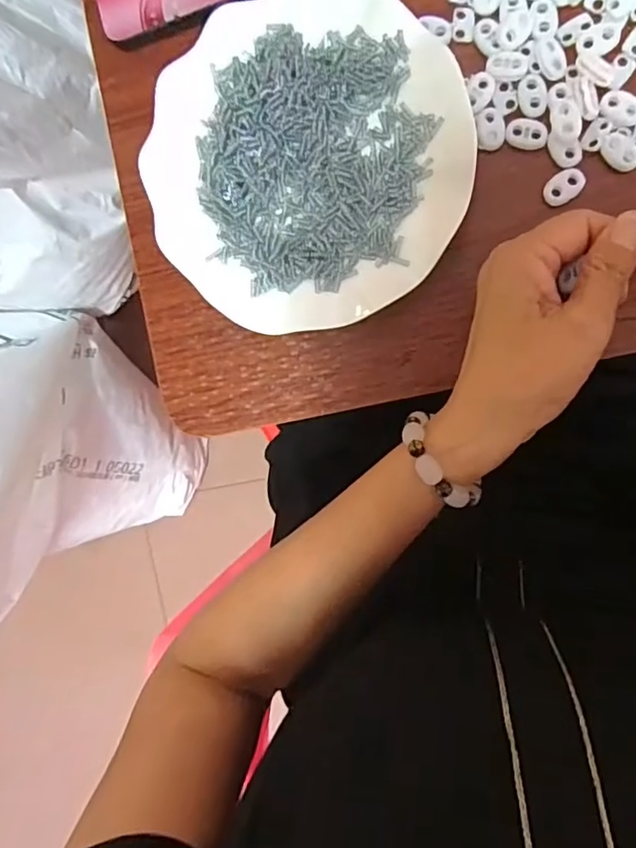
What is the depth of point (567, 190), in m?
0.30
